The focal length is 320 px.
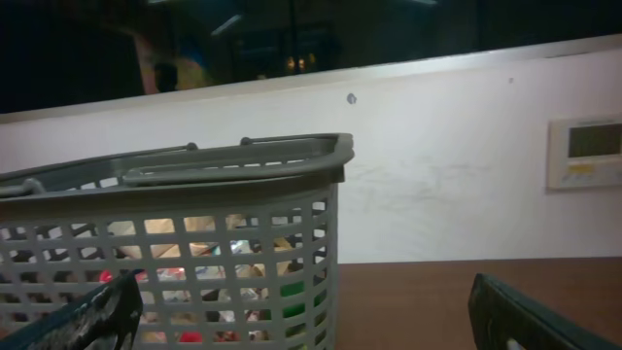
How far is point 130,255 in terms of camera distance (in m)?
0.285

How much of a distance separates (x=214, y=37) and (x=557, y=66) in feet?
2.113

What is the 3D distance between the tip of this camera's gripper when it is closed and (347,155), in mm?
177

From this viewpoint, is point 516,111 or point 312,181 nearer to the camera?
point 312,181

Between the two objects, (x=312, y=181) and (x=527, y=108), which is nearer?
(x=312, y=181)

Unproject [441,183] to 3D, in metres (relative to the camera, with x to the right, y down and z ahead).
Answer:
(0.253, 0.017, 0.596)

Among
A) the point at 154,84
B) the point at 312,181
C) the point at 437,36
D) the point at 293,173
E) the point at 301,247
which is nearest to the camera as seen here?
the point at 293,173

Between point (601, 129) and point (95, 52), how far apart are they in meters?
1.018

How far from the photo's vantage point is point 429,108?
22.57 inches

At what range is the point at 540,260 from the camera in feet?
1.945

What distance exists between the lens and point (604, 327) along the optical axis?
1.361 feet

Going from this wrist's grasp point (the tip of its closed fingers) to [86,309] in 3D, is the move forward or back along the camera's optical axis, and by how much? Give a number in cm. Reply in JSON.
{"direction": "back", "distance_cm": 2.5}

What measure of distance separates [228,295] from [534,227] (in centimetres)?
58.1

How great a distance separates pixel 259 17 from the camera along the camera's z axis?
641 millimetres

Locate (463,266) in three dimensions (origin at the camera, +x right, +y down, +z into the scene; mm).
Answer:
(295, 177, 598)

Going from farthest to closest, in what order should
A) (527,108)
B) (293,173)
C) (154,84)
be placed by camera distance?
(154,84) > (527,108) > (293,173)

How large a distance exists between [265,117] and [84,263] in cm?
40.8

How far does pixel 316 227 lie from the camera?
28.8 centimetres

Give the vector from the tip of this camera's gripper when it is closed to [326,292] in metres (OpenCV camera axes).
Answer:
(0.018, 0.080, 0.212)

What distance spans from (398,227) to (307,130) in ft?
0.860

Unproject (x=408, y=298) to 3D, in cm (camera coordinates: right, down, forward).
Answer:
(16.5, 20.5, 51.7)

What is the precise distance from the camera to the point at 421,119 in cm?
57.9

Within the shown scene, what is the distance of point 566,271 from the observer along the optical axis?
54.6cm

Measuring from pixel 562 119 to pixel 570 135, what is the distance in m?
0.031

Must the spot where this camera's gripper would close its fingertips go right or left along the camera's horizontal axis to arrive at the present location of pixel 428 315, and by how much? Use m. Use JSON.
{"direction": "right", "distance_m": 0.182}

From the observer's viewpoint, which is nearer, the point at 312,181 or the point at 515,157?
the point at 312,181

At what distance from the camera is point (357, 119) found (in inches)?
23.49
